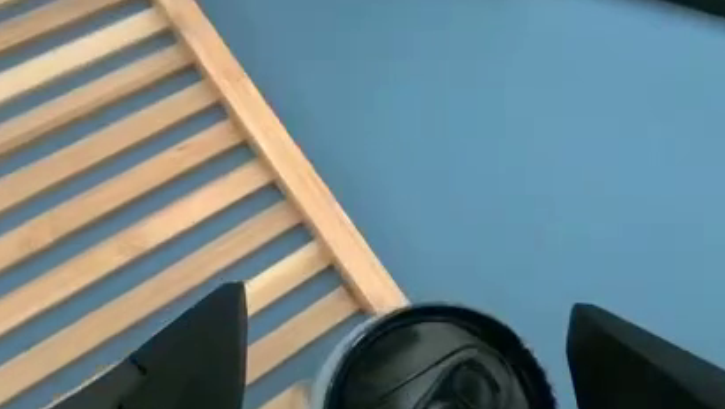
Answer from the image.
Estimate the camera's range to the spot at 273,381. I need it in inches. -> Estimated at 10.4 in.
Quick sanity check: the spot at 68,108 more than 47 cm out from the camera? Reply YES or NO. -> NO
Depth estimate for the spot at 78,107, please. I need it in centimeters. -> About 29.1 cm from the camera.
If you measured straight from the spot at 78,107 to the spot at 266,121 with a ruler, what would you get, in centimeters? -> 9.6 cm
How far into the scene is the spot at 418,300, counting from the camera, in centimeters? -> Its depth is about 29.4 cm.
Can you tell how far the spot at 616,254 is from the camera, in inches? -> 12.7 in or so.
